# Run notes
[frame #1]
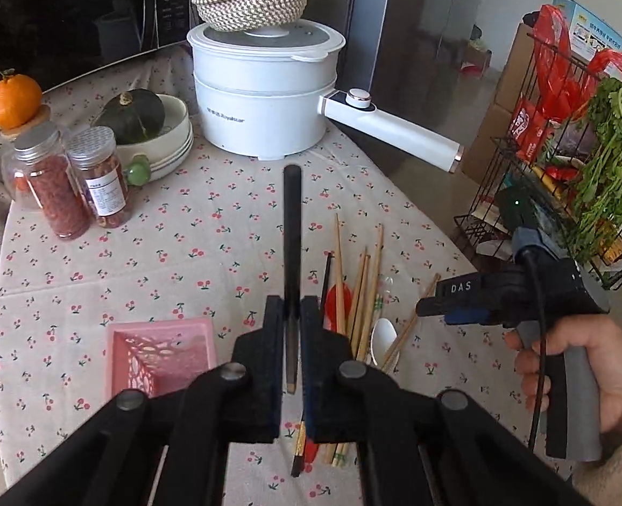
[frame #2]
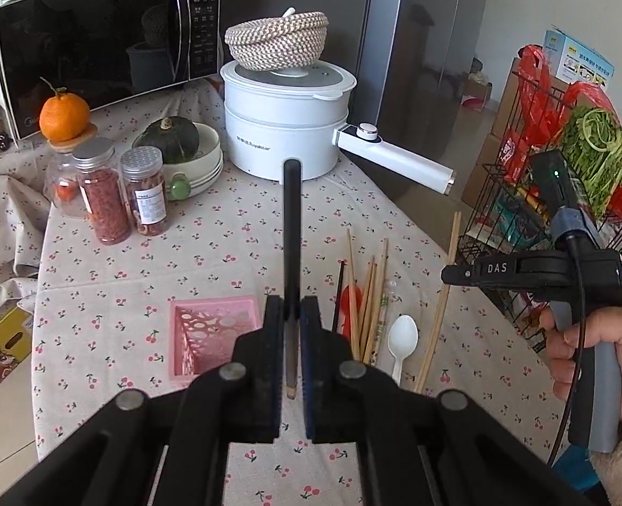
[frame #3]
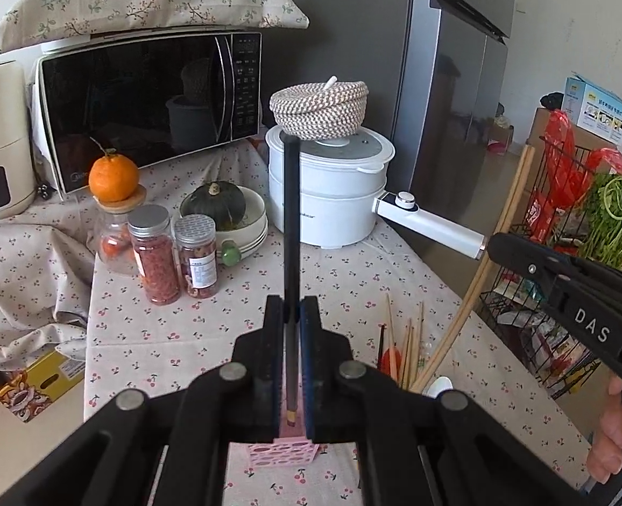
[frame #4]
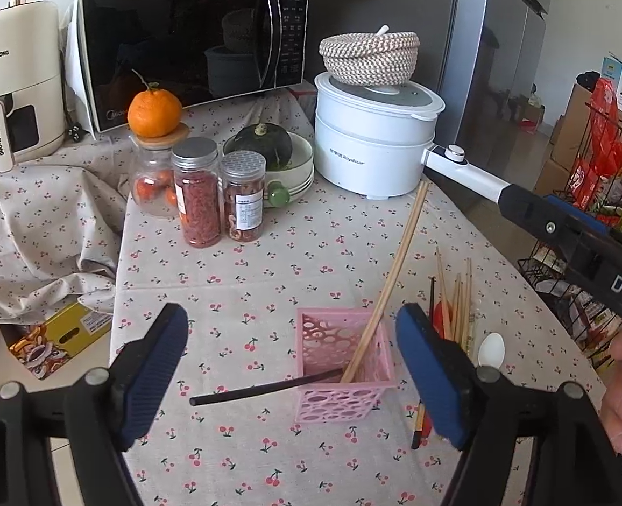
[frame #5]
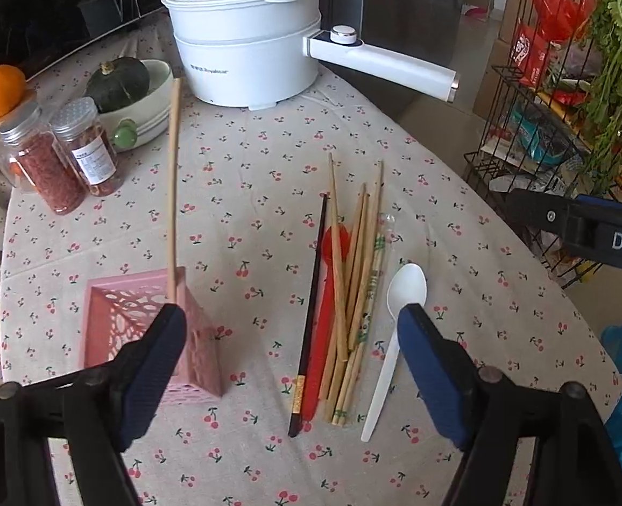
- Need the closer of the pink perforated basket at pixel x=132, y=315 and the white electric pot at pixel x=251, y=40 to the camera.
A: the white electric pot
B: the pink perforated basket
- B: the pink perforated basket
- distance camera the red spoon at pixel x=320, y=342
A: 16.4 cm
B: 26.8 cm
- B: 26.8 cm
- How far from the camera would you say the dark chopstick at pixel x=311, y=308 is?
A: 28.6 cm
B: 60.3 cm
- A: 28.6 cm
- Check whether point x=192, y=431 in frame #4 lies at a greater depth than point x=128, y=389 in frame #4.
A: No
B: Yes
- B: Yes
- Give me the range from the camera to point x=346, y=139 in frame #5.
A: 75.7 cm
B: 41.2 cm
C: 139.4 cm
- B: 41.2 cm
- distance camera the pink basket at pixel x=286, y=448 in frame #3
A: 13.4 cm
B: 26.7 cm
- B: 26.7 cm
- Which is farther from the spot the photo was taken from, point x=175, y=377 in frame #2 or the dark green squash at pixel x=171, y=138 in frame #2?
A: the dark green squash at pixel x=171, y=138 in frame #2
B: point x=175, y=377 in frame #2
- A: the dark green squash at pixel x=171, y=138 in frame #2
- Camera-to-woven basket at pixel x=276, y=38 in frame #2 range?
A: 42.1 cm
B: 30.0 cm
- A: 42.1 cm
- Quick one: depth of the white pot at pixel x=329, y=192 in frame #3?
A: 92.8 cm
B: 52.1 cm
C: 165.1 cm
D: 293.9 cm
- B: 52.1 cm
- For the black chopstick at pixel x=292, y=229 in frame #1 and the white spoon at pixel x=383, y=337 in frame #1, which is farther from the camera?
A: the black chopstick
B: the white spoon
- B: the white spoon
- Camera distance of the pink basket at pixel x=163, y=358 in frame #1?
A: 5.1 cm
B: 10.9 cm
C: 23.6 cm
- C: 23.6 cm
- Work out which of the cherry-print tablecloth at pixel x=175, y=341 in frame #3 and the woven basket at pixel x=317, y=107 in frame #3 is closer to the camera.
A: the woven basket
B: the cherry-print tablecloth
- B: the cherry-print tablecloth
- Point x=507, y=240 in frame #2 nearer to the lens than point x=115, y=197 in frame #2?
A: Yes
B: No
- B: No
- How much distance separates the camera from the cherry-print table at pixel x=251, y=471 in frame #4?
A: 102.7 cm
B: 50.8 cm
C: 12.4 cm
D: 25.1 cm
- D: 25.1 cm
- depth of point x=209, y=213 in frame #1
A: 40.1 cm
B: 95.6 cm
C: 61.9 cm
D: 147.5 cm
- A: 40.1 cm
